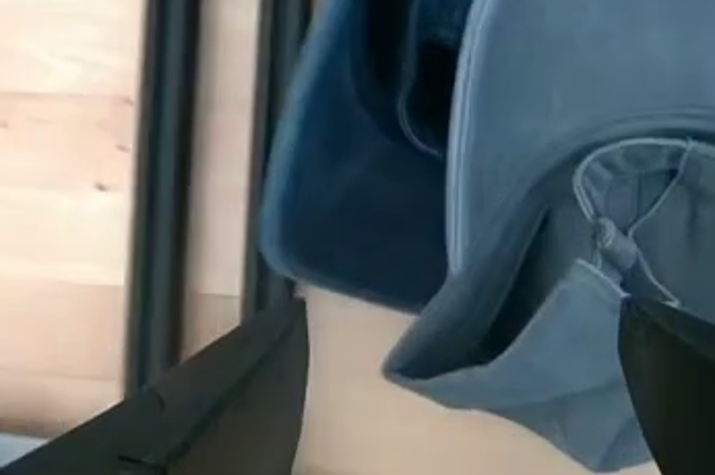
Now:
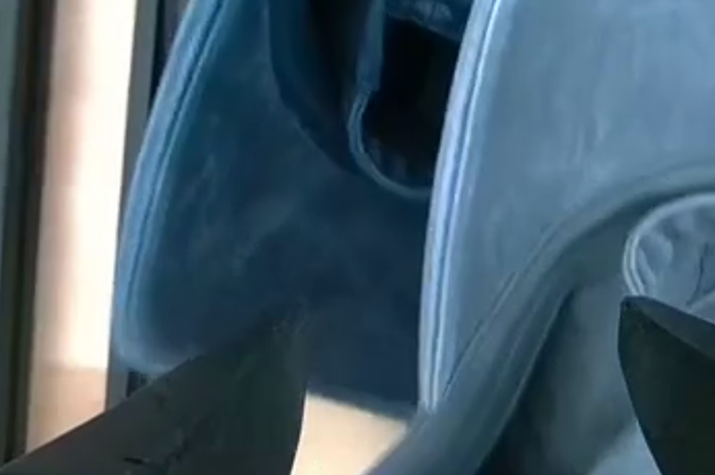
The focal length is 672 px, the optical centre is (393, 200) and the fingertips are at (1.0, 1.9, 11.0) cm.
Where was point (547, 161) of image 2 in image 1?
[522, 123]
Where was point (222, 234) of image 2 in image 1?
[324, 180]
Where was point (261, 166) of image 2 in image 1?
[348, 133]
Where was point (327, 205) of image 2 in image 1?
[385, 165]
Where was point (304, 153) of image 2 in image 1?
[369, 131]
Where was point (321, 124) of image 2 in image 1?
[381, 109]
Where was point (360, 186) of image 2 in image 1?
[404, 152]
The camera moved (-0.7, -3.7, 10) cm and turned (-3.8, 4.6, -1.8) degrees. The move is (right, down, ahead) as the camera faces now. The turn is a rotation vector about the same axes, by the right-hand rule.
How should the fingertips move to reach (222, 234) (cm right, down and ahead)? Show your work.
Same point in image 1: (324, 180)
Lens distortion: small
Without the rotation = (324, 180) rotated by (3.8, -4.6, 1.8) degrees = (270, 132)
Disparity in y = 132 - 234 = -102 px
Pixels from centre = 132 - 200 = -68 px
Depth = (focal length * move down - pixels from centre * move ahead) / disparity = (672 * (-3.7) - (-68) * 10) / (-102) = (-2486.4 - (-680)) / (-102) = -1806.4 / (-102) = 17.7 cm
Right of the camera = (x - centre x) * depth / focal length = (222 - 393) * 17.7 / 672 = -4.5 cm
Down from the camera = (y - centre y) * depth / focal length = (234 - 200) * 17.7 / 672 = 0.9 cm
Offset = (right, down, depth) - fingertips = (-4.5, 0.9, 17.7) - (1.0, 1.9, 11.0) = (-5.5, -1.0, 6.7) cm
Is that point where the fingertips would close? no
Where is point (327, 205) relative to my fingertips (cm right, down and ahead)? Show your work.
Same point in image 1: (385, 165)
Lens distortion: small
Without the rotation = (385, 165) rotated by (3.8, -4.6, 1.8) degrees = (332, 119)
Disparity in y = 119 - 205 = -86 px
Pixels from centre = 119 - 200 = -81 px
Depth = (focal length * move down - pixels from centre * move ahead) / disparity = (672 * (-3.7) - (-81) * 10) / (-86) = (-2486.4 - (-810)) / (-86) = -1676.4 / (-86) = 19.5 cm
Right of the camera = (x - centre x) * depth / focal length = (327 - 393) * 19.5 / 672 = -1.9 cm
Down from the camera = (y - centre y) * depth / focal length = (205 - 200) * 19.5 / 672 = 0.1 cm
Offset = (right, down, depth) - fingertips = (-1.9, 0.1, 19.5) - (1.0, 1.9, 11.0) = (-2.9, -1.8, 8.5) cm
Is that point where the fingertips would close? no
